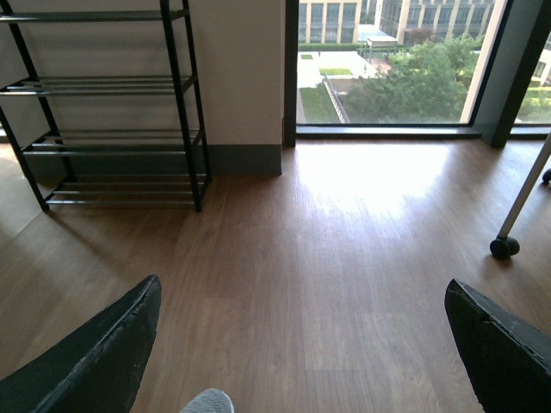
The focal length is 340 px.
Between the surface at 109,344 and the surface at 231,215, the one closer to the camera is the surface at 109,344.
The surface at 354,221 has a depth from the camera of 1006 millimeters.
From where the picture was taken, the surface at 91,212 is about 1061 millimeters away.
The caster wheel at pixel 504,246 lies at roughly 869 millimeters from the camera.
